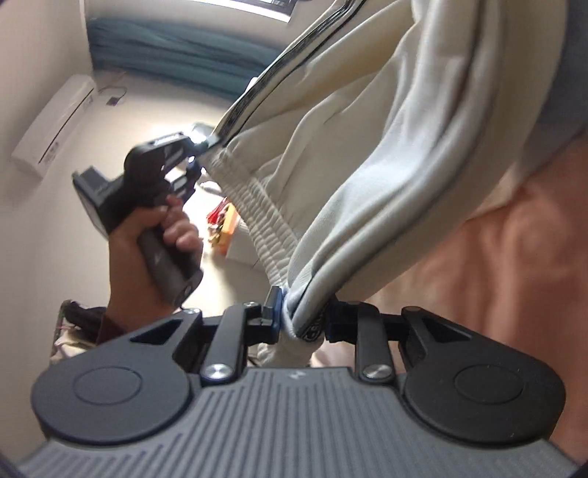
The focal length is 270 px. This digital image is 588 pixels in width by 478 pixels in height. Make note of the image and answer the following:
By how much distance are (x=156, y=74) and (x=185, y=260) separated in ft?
6.905

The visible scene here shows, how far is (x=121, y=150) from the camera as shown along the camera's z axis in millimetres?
1490

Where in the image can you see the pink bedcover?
[514, 257]

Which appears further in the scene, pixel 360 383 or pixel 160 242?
pixel 160 242

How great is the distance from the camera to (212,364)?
5.8 centimetres

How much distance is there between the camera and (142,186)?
260mm

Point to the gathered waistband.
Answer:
(253, 206)

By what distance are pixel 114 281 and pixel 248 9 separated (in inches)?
71.98

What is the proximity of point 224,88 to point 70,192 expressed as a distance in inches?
51.95

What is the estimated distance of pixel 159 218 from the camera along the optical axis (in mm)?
259

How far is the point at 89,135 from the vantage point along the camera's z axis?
1432mm

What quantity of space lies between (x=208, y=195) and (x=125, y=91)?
3.836 ft

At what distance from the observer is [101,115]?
4.926ft

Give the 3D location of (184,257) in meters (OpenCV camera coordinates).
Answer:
(-0.117, 0.030, 0.261)

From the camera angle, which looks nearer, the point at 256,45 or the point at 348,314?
the point at 348,314

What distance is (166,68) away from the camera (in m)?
1.609

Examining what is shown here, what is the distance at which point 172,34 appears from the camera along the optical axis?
54.51 inches

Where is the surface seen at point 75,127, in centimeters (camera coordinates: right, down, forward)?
(-165.3, -73.8, 140.0)
